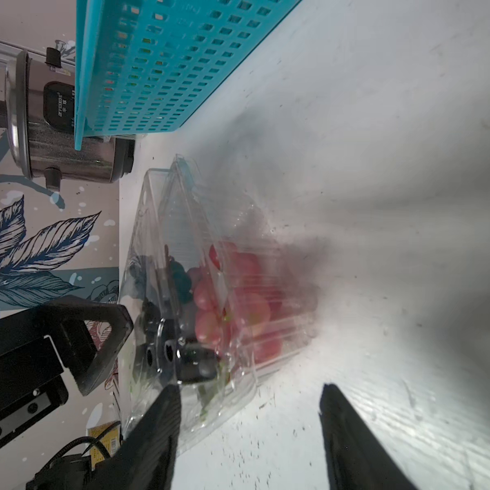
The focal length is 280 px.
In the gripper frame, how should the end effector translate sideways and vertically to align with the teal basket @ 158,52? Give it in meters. Left 0.060 meters, up 0.111 meters
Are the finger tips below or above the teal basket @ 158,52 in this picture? Below
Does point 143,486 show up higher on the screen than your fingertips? No
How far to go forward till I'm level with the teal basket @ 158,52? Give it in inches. Roughly 5.7 inches
